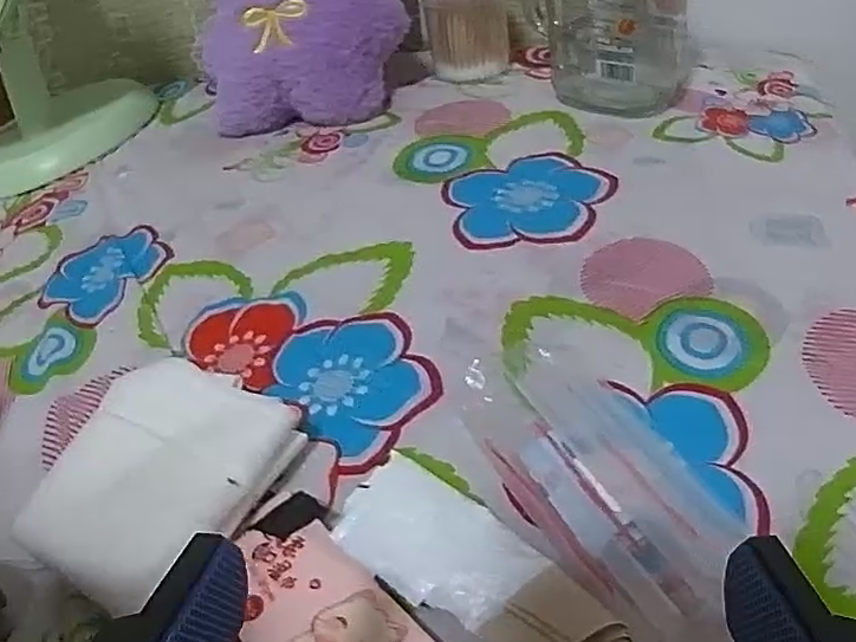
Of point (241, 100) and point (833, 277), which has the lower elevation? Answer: point (833, 277)
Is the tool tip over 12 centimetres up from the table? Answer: no
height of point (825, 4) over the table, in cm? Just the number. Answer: 3.8
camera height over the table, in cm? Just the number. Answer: 17.7
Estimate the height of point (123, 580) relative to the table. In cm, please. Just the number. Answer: 2.2
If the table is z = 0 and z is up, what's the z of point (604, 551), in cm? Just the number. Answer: 2.5
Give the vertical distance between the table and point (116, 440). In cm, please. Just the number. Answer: 2.5
